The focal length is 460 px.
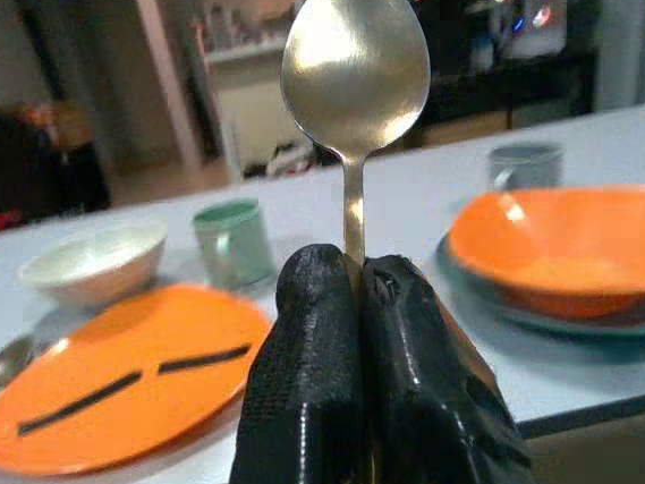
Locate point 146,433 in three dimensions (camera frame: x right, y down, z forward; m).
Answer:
(-0.120, 0.130, 0.311)

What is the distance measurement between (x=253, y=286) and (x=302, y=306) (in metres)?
0.43

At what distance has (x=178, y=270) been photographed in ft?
1.86

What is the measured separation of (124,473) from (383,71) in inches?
11.69

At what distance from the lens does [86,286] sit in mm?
446

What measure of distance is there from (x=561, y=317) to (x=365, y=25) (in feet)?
0.96

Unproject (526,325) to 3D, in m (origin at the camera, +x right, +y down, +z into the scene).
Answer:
(0.159, 0.065, 0.360)

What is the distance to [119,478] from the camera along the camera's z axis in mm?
290

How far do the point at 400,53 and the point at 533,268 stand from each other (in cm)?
34.8

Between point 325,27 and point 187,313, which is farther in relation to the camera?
point 187,313

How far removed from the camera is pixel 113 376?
0.38 meters

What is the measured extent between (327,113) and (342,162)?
1.3cm

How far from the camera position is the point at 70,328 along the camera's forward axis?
48.2 cm

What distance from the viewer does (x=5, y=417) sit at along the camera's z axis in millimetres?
345

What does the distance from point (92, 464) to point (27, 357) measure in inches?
7.73

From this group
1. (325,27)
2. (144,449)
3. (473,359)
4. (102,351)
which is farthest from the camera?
(102,351)

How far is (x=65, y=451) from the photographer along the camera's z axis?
0.31 m

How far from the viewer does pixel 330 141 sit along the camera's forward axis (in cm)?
11.9

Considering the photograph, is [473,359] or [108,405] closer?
[473,359]

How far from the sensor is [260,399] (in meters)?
0.06

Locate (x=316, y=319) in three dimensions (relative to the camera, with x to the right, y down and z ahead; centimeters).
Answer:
(-0.1, 1.1, 6.9)

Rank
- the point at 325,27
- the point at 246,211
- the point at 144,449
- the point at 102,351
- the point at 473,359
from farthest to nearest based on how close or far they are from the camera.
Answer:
the point at 246,211, the point at 102,351, the point at 144,449, the point at 325,27, the point at 473,359
